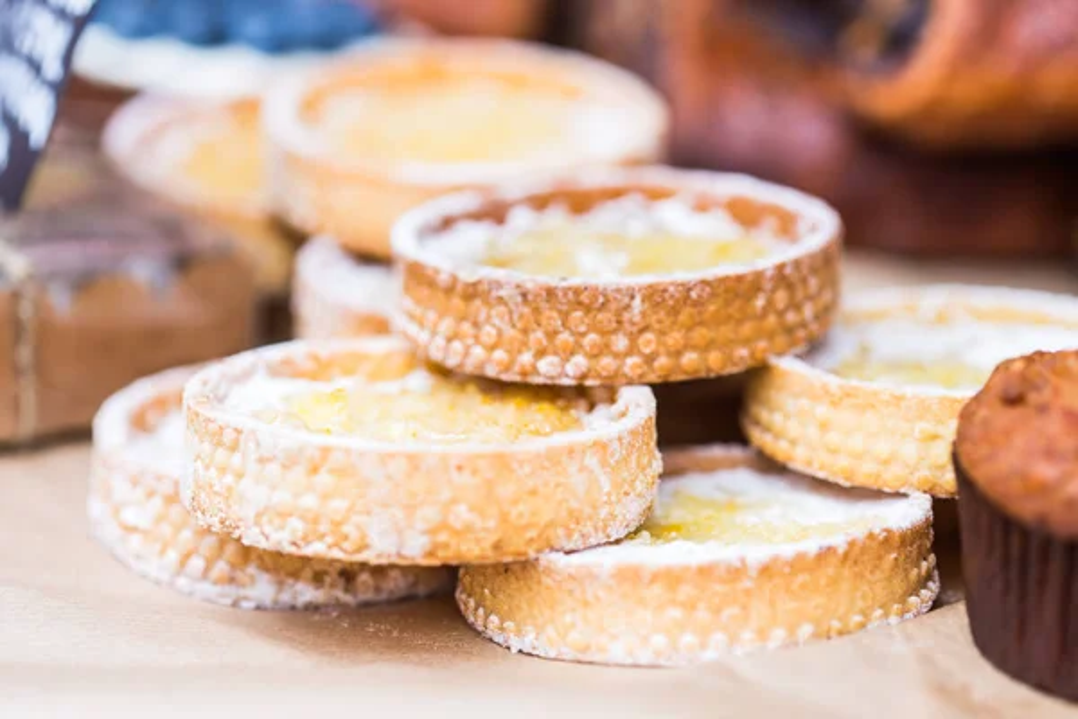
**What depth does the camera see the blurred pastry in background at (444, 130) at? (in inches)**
19.8 in

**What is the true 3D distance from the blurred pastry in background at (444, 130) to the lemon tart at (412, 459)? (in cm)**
17.9 cm

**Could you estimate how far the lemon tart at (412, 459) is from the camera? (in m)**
0.337 m

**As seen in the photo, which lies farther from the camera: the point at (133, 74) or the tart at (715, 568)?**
The point at (133, 74)

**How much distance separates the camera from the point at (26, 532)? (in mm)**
407 mm

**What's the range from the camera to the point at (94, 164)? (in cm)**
50.7 cm

